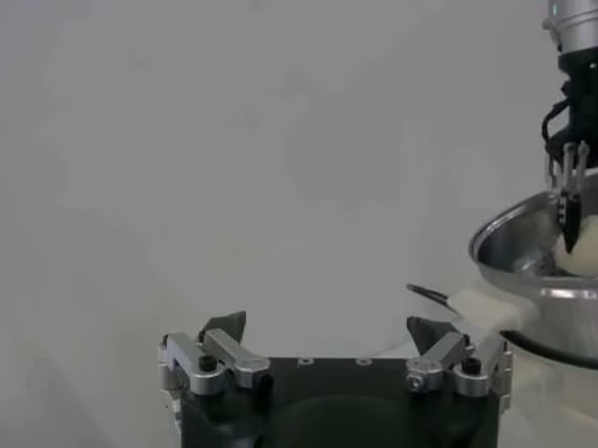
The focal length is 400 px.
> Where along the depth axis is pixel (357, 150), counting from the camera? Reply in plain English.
About 0.683 m.
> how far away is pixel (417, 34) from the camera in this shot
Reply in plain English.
About 0.680 m from the camera.
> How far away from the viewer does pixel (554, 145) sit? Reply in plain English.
About 0.410 m from the camera.
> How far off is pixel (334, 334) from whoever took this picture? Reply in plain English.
Its depth is about 0.700 m.
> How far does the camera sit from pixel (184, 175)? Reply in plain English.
0.675 m, roughly.
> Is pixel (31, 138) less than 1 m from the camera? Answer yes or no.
Yes
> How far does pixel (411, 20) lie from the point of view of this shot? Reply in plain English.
Looks like 0.680 m.
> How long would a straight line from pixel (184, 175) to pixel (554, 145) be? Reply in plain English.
Around 0.527 m.
